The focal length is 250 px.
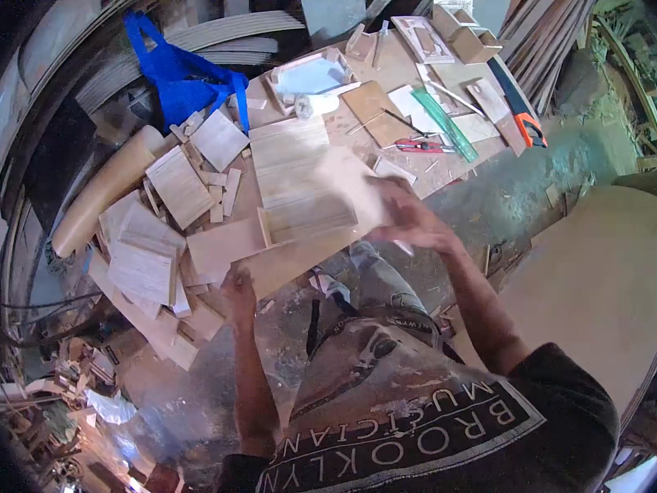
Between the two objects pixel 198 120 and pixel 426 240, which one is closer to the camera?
pixel 426 240

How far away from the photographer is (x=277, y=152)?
1.867ft

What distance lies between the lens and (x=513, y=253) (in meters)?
1.498

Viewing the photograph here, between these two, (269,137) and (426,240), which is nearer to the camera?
(426,240)

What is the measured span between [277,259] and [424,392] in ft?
1.521

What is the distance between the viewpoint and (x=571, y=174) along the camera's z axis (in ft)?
5.043

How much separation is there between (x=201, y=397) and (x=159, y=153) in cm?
161.1

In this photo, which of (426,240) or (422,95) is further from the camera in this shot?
(422,95)

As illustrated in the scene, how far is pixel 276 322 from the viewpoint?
1381 mm

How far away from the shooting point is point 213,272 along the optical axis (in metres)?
0.566

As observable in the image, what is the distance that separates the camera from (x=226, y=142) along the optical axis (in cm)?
55.3

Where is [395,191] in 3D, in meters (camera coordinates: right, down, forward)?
(0.111, -0.092, 0.406)

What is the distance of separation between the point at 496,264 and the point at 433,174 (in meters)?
1.275

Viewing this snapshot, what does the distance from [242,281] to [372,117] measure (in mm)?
505

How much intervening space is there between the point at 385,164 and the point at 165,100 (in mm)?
616

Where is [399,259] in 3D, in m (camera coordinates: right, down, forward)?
(0.390, 0.073, 1.360)

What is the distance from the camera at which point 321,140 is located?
575 mm

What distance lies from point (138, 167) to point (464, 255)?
74.8cm

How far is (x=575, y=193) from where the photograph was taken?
154.8cm

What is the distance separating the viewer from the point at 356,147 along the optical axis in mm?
596

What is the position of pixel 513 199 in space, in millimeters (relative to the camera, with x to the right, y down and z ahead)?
(1371, -361, 1483)
